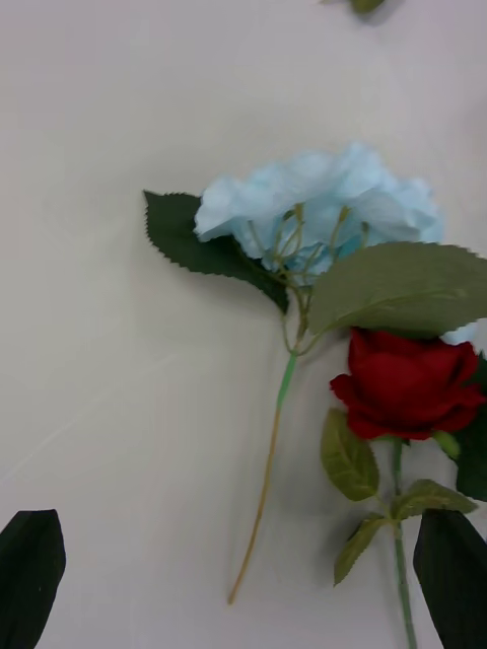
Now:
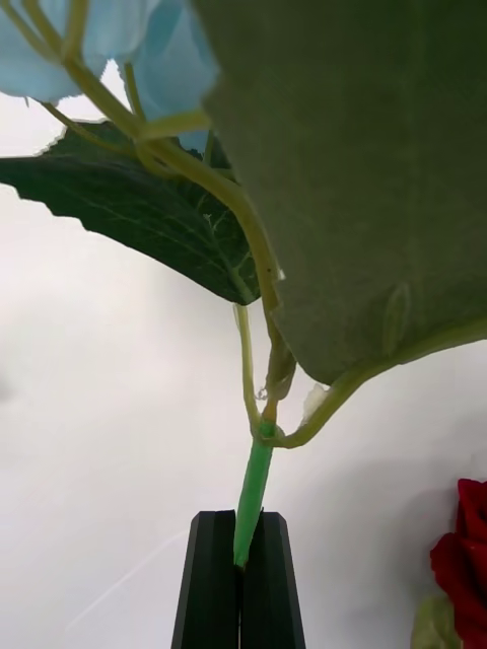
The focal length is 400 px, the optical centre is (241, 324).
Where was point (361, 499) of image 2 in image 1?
[273, 351]
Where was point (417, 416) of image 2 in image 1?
hidden
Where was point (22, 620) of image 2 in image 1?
out of view
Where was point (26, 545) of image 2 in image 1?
out of view
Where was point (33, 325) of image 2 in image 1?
out of view
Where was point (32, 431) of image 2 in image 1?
out of view
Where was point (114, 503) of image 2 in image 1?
[55, 360]
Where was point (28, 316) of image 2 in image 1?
out of view
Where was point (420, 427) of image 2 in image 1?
hidden
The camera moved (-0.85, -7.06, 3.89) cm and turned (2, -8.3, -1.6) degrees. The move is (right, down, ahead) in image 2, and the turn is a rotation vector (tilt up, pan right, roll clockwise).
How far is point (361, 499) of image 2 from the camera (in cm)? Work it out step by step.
Same point in image 1: (273, 351)
Lens distortion: small
Without the rotation = (273, 351) rotated by (-2, 8.3, 1.6) degrees = (332, 368)
Parallax in y = 368 - 499 = -131 px
Pixels from centre = 368 - 324 = 44 px
Depth = (focal length * move down - pixels from centre * move ahead) / parallax = (400 * (-7.06) - 44 * 3.89) / (-131) = (-2824 - 171.16) / (-131) = -2995.16 / (-131) = 22.9 cm
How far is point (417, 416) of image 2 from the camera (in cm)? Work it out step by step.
Same point in image 1: hidden, so can't triangulate
Depth ≈ 22.9 cm
